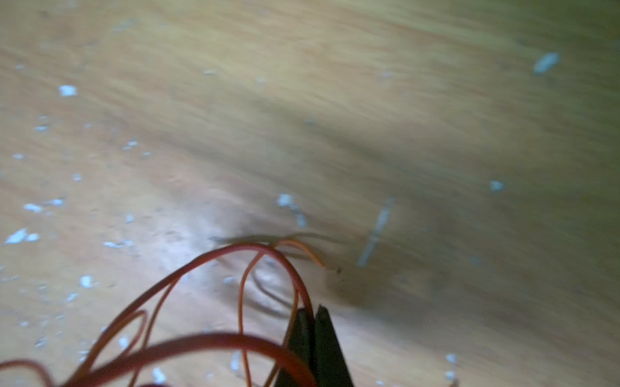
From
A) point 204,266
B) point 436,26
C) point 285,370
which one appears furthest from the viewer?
point 204,266

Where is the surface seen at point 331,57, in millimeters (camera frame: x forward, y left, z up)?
(100, -9, 53)

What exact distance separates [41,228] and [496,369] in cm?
23.0

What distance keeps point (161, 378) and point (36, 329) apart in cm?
7.7

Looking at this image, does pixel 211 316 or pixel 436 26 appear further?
pixel 211 316

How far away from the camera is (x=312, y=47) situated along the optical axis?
0.330 feet

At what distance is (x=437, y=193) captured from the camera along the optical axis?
0.339 feet

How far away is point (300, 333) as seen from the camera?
0.263 ft

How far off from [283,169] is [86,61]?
0.11 metres

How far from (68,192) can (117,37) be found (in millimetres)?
77

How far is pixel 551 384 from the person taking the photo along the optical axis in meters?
0.11

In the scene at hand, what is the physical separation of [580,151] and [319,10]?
11.3cm

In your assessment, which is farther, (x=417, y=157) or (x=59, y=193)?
(x=59, y=193)

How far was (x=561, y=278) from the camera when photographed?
0.10 metres

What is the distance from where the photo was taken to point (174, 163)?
0.12 m

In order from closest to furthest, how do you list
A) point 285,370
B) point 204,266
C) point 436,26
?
point 285,370, point 436,26, point 204,266

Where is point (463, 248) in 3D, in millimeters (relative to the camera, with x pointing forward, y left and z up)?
(105, -64, -21)

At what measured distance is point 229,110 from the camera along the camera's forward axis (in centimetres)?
11.0

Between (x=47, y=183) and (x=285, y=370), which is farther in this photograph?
(x=47, y=183)

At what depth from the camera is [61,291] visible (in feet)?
0.45

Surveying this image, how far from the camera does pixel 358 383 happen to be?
122 millimetres

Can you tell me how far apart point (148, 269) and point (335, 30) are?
138 millimetres

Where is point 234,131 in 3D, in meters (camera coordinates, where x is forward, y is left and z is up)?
(0.111, 0.034, 0.026)
